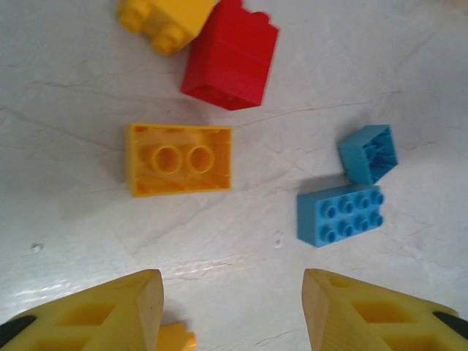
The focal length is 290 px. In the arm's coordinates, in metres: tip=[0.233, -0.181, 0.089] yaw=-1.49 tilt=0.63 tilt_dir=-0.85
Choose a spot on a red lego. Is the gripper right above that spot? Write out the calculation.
Red lego: at (229, 55)
Going straight down, the gripper lands at: (164, 231)
Error right in the image ≈ 0.020 m
Error up in the image ≈ 0.085 m
Image right, in the arm's axes = (cos(yaw), sin(yaw)) = (cos(-1.49), sin(-1.49)) = (0.081, -0.997)
Image up, in the arm's axes = (-sin(yaw), cos(yaw)) = (0.997, 0.081)
Move = error right * image right + error up * image up = 0.020 * (0.081, -0.997) + 0.085 * (0.997, 0.081) = (0.086, -0.013) m
Goal = tip + move = (0.233, -0.181) + (0.086, -0.013) = (0.319, -0.194) m
Length of the move = sqrt(0.086^2 + (-0.013)^2) = 0.087 m
Lined up (within 0.02 m)? 0.087 >= 0.02, so no
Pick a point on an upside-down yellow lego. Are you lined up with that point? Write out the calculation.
Upside-down yellow lego: at (180, 159)
Going straight down, the gripper lands at: (164, 231)
Error right in the image ≈ 0.001 m
Error up in the image ≈ 0.039 m
Image right, in the arm's axes = (cos(yaw), sin(yaw)) = (cos(-1.49), sin(-1.49)) = (0.081, -0.997)
Image up, in the arm's axes = (-sin(yaw), cos(yaw)) = (0.997, 0.081)
Move = error right * image right + error up * image up = 0.001 * (0.081, -0.997) + 0.039 * (0.997, 0.081) = (0.039, 0.002) m
Goal = tip + move = (0.233, -0.181) + (0.039, 0.002) = (0.272, -0.179) m
Length of the move = sqrt(0.039^2 + 0.002^2) = 0.039 m
Lined up (within 0.02 m)? 0.039 >= 0.02, so no
